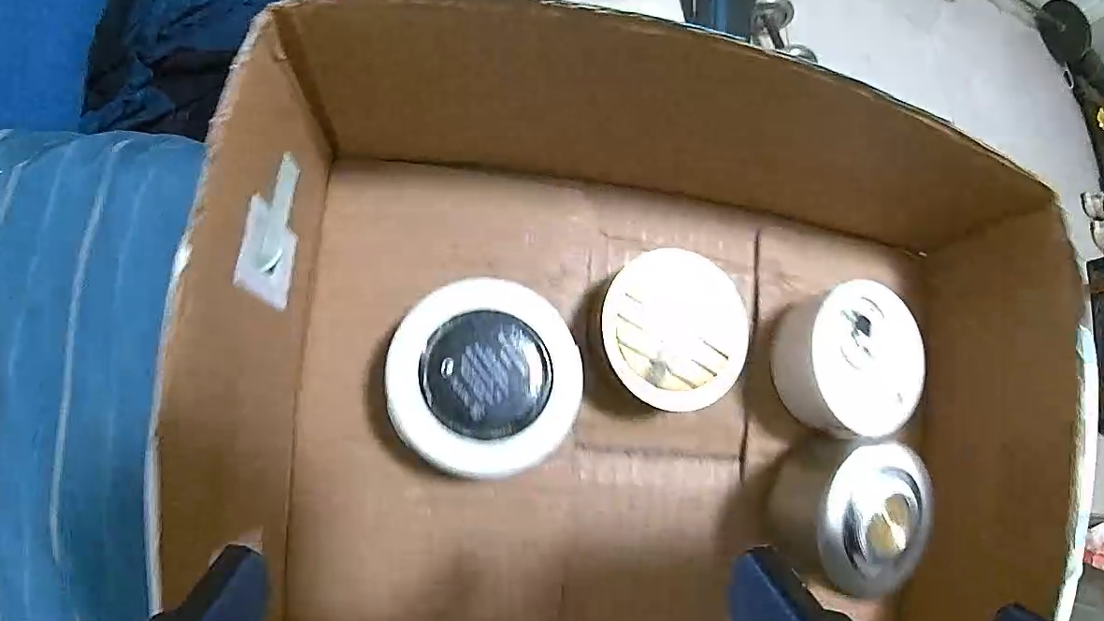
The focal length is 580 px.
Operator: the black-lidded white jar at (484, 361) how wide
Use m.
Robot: Roughly 0.074 m.
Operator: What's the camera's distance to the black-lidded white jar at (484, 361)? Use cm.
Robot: 21.3 cm from the camera.
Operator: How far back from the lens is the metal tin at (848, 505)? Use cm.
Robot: Its depth is about 19.2 cm.
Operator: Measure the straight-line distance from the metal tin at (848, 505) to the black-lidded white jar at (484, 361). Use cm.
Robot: Straight line: 15.4 cm.
